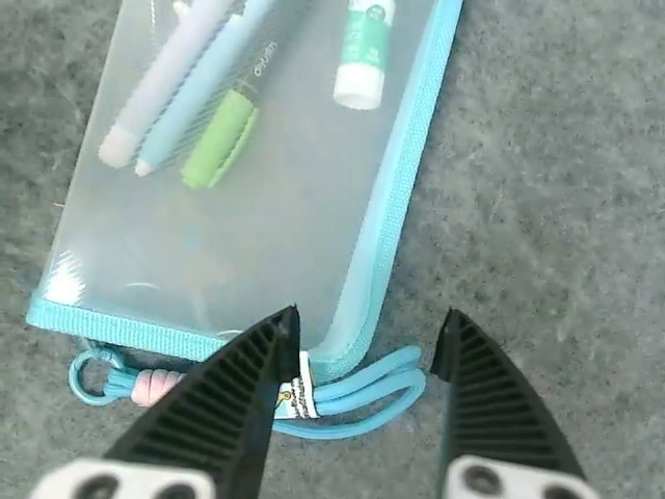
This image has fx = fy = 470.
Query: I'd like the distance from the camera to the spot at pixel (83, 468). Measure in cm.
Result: 7.3 cm.
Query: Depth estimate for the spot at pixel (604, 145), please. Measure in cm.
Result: 22.4 cm.
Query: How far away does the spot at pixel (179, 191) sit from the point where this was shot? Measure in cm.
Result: 19.6 cm.
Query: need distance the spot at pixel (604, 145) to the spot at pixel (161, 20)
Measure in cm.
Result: 20.6 cm.
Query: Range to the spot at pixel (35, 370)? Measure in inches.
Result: 7.4 in.
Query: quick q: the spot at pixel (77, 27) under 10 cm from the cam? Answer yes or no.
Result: No.
